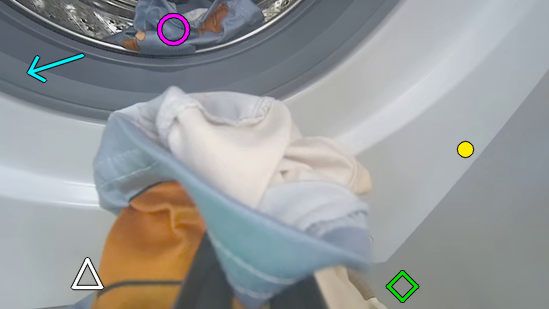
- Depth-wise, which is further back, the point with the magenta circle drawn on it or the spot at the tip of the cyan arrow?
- The more distant is the point with the magenta circle drawn on it.
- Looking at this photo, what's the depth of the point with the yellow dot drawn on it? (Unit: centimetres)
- I'd say 32.6 cm.
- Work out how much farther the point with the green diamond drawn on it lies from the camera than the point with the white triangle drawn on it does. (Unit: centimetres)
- Depth difference is 14.5 cm.
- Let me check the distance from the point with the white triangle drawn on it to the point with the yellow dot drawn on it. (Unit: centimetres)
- Just about 39.7 cm.
